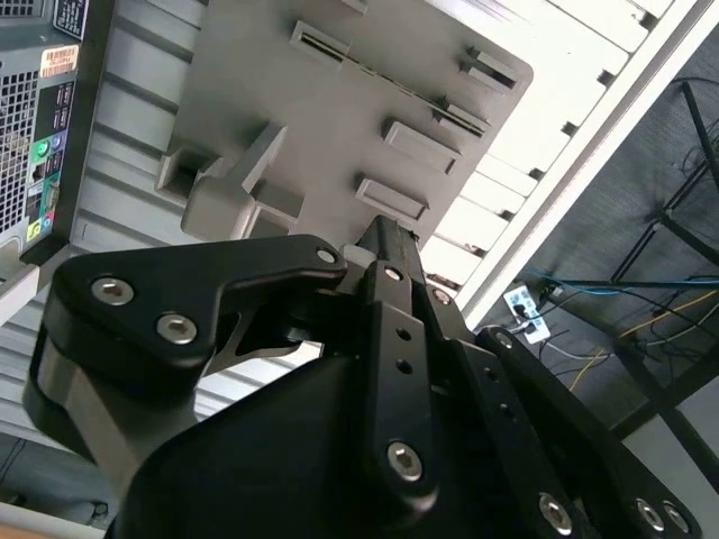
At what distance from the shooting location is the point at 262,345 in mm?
110

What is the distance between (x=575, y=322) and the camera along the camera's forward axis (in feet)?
4.57

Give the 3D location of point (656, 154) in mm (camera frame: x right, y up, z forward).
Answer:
(787, 295, 1160)

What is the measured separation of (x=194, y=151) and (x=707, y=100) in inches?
50.56

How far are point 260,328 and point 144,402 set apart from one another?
4.0 cm

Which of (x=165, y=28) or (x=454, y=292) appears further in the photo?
(x=454, y=292)

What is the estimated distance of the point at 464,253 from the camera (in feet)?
1.27

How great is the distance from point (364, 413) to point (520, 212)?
1.086ft

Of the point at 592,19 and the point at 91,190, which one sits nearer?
the point at 592,19

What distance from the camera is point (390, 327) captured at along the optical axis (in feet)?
0.31

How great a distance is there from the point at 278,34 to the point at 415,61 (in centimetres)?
9.4

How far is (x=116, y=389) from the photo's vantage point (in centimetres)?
7.1

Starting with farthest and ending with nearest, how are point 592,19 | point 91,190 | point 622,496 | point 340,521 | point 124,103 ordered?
point 91,190 → point 124,103 → point 592,19 → point 622,496 → point 340,521

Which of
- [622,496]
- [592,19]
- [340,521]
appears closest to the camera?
[340,521]

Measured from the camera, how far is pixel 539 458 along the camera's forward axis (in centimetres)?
7.8

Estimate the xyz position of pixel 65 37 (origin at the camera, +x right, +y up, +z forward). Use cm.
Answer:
(-18.7, 14.6, 28.1)

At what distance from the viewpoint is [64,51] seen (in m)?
0.28

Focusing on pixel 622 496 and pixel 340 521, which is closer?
pixel 340 521

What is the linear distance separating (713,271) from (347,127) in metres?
1.46

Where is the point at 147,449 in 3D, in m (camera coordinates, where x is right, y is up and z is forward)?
(-0.031, -0.027, 0.065)

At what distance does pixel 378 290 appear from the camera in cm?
11.3

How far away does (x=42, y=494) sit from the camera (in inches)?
74.42

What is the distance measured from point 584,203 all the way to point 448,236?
1.03 meters
